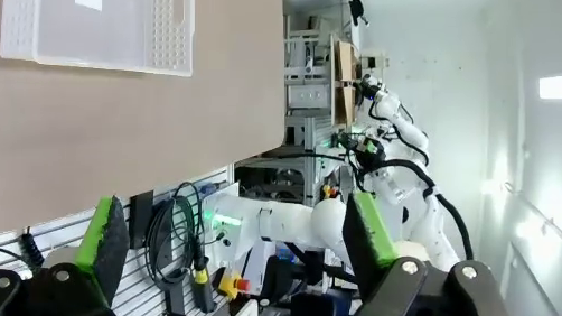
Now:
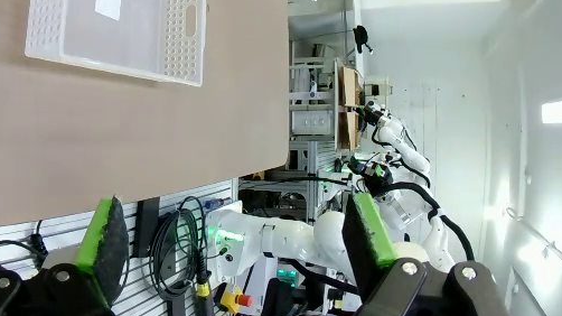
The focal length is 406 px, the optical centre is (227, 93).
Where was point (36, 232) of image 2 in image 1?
[27, 232]
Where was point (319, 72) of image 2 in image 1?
[315, 45]
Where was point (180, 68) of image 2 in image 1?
[169, 58]
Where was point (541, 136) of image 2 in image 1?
[538, 110]
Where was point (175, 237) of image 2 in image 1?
[170, 225]
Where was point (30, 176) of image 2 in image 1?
[13, 183]
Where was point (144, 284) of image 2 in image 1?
[141, 274]
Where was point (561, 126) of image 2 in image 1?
[558, 101]
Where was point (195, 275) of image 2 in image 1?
[192, 261]
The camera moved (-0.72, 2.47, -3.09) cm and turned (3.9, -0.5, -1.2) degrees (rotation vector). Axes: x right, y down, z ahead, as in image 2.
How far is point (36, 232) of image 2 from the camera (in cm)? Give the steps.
Match in image 1: (27, 232)
Lens distortion: too large to triangulate
Estimated depth: about 55.4 cm
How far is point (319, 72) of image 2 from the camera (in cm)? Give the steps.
Match in image 1: (315, 45)
Lens distortion: small
Without the rotation = (315, 45) rotated by (-3.9, 0.5, 1.2) degrees = (319, 75)
Parallax in y = 75 - 72 = 3 px, too small to triangulate
Estimated depth: about 399.7 cm
